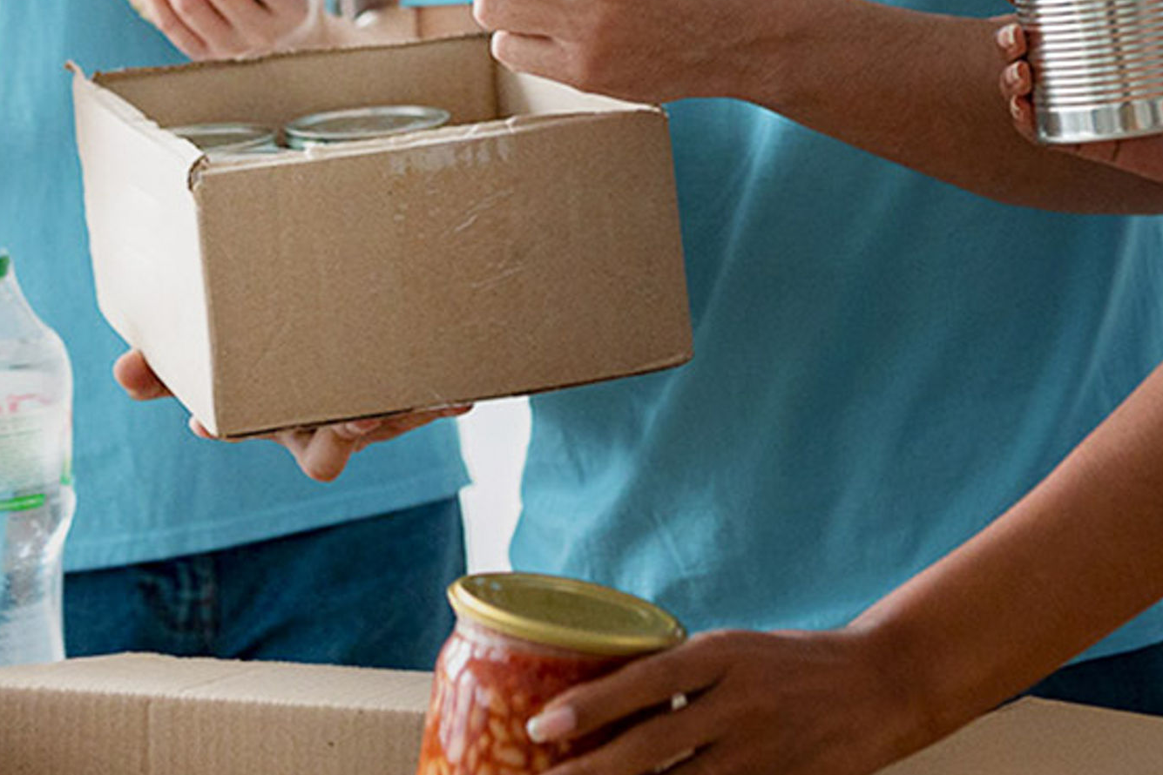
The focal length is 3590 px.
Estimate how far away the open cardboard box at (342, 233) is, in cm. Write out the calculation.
Opposite edges: (89, 260), (679, 198)
Actual size ≈ 24.5 cm
Apparent size = √((679 − 89)² + (260 − 198)²) = 593 px
Depth = focal length × actual size ÷ apparent size = 3590 × 24.5 ÷ 593 = 148.3 cm
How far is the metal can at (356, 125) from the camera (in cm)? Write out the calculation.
Opposite edges: (282, 133), (451, 114)
Actual size ≈ 7.7 cm
Apparent size = √((451 − 282)² + (133 − 114)²) = 170 px
Depth = focal length × actual size ÷ apparent size = 3590 × 7.7 ÷ 170 = 162.6 cm
